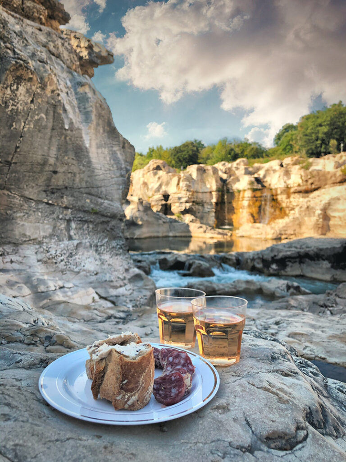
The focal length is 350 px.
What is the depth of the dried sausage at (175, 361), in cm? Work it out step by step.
Edges: (160, 361), (193, 365)
Physical span ~ 4.1 cm
Span in the image = sqrt((193 - 160)**2 + (365 - 361)**2) = 33 px
Distance from the camera = focal length * physical span / span in the image = 350 * 4.1 / 33 = 43.5 cm
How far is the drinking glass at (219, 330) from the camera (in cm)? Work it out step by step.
Edges: (219, 295), (219, 366)
Physical span ~ 10.0 cm
Span in the image = 366 - 295 = 71 px
Distance from the camera = focal length * physical span / span in the image = 350 * 10.0 / 71 = 49.3 cm
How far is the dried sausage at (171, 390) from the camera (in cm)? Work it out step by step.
Edges: (169, 372), (169, 406)
Physical span ~ 3.7 cm
Span in the image = 406 - 372 = 34 px
Distance from the camera = focal length * physical span / span in the image = 350 * 3.7 / 34 = 38.1 cm
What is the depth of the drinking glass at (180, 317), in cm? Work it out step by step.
Edges: (183, 287), (183, 348)
Physical span ~ 9.9 cm
Span in the image = 348 - 287 = 61 px
Distance from the camera = focal length * physical span / span in the image = 350 * 9.9 / 61 = 56.8 cm
